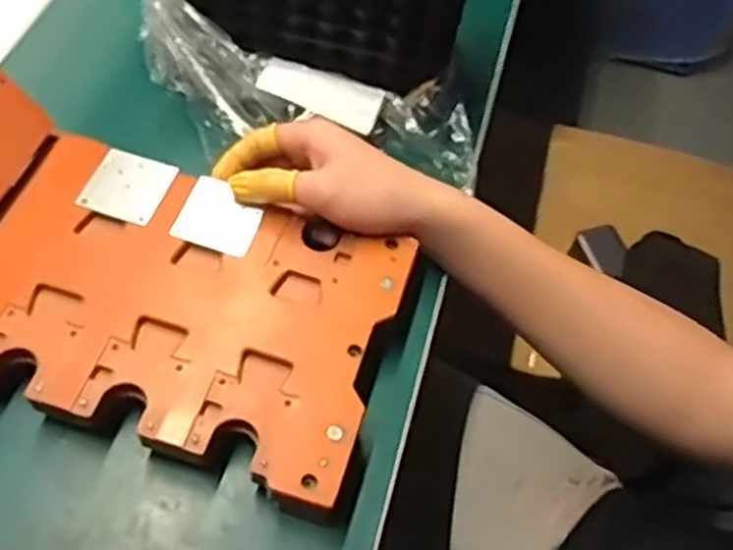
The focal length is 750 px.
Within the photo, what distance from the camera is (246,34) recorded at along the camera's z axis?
20.51 inches

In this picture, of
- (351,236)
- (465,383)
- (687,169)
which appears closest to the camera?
(351,236)

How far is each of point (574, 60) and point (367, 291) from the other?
4.463 feet

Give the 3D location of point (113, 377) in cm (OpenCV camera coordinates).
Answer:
(-13.0, 5.3, 38.8)

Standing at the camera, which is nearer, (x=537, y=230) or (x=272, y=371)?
(x=272, y=371)

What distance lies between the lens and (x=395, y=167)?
447mm

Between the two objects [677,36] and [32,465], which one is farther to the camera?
[677,36]

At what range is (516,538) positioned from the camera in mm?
573

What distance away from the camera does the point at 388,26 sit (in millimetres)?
493

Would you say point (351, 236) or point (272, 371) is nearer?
point (272, 371)

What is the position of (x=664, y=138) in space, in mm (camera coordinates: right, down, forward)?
(684, -312, 1727)

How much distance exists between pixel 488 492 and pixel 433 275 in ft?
0.697

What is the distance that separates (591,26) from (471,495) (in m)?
1.260

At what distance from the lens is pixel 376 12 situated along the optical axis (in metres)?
0.486

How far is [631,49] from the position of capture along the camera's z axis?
1.600m

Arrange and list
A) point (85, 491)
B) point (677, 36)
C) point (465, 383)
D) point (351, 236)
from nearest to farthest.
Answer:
point (85, 491), point (351, 236), point (465, 383), point (677, 36)

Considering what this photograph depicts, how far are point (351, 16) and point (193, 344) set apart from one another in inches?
9.46

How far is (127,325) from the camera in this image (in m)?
0.404

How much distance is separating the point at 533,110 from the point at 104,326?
145.2 centimetres

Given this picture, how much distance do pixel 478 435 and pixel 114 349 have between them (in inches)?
12.44

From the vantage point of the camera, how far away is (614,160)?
1019 mm

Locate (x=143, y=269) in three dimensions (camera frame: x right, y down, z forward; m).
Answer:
(-0.125, -0.003, 0.424)

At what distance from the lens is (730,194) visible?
992 mm
